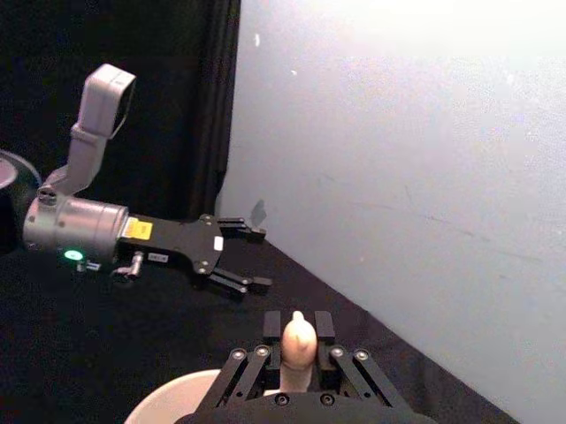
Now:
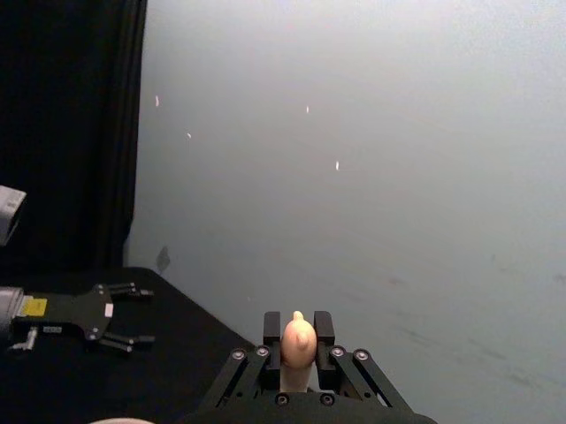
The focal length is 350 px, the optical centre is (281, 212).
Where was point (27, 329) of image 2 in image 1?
[132, 254]
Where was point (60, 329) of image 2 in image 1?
[166, 257]
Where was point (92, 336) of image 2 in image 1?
[202, 270]
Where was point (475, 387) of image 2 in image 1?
out of view
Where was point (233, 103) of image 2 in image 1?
[353, 24]
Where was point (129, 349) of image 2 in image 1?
[243, 289]
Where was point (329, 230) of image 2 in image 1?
[489, 169]
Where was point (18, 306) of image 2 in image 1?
[122, 226]
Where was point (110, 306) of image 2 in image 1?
[220, 239]
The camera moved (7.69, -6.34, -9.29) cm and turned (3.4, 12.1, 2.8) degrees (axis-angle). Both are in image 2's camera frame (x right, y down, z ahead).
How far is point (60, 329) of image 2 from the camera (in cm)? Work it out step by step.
In image 1: (166, 257)
Lens distortion: small
With the camera's turn undone = (166, 257) rotated by (-3.4, -12.1, -2.8) degrees = (78, 292)
Shift in y = 292 − 329 = -37 px
Pixels from centre = 292 − 212 = 80 px
Depth = (focal length × move down − pixels from centre × move ahead) ÷ shift = (350 × (-6.34) − 80 × (-9.29)) ÷ (-37) = (-2219 − (-743.2)) ÷ (-37) = -1475.8 ÷ (-37) = 39.9 cm
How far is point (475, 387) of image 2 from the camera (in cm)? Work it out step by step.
In image 1: out of view, so can't triangulate
Depth by eye ≈ 40.0 cm
